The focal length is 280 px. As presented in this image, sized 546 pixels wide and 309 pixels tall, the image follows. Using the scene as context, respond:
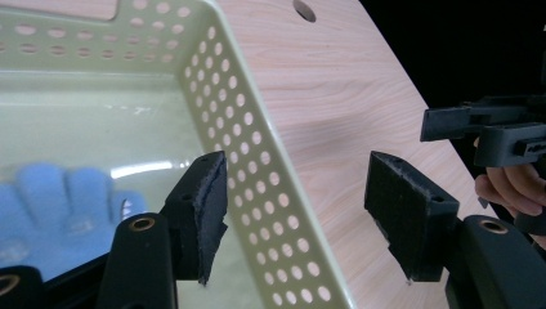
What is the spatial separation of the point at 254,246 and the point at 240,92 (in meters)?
0.114

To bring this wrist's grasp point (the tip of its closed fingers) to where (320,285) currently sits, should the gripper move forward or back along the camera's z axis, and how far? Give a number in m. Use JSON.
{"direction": "forward", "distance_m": 0.054}

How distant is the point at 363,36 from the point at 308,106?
0.299 metres

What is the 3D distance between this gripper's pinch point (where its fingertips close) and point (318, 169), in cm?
20.6

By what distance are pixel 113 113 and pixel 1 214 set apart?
9.4 cm

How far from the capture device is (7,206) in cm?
14.4

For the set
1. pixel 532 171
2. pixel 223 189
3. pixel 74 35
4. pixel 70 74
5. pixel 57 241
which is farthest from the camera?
pixel 532 171

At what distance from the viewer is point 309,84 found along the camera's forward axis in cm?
37.7

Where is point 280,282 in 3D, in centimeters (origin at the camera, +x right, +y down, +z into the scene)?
(0.5, 8.9, 19.3)

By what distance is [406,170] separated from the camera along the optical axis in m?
0.084

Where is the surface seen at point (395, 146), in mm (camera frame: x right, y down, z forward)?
(192, -14, 437)

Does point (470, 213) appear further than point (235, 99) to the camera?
Yes

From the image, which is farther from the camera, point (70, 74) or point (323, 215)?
point (323, 215)

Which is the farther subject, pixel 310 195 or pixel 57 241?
pixel 310 195

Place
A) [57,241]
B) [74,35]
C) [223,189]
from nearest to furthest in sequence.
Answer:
[223,189] → [57,241] → [74,35]

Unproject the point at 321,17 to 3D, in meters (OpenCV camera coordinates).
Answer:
(0.084, -0.240, 0.485)

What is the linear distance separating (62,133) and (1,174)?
0.039 meters

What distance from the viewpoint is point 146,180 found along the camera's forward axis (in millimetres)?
204

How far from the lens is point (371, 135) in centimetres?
41.0

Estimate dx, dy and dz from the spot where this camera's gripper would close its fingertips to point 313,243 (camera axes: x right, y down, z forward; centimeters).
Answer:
(1.5, 4.6, 5.3)

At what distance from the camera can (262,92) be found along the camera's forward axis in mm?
317

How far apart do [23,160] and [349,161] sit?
1.013ft

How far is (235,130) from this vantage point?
0.205 m

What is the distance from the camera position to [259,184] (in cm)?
19.4

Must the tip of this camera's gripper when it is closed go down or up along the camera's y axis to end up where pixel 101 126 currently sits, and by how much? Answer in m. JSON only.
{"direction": "up", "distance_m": 0.028}

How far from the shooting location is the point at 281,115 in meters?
0.319

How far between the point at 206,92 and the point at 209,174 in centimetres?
15.4
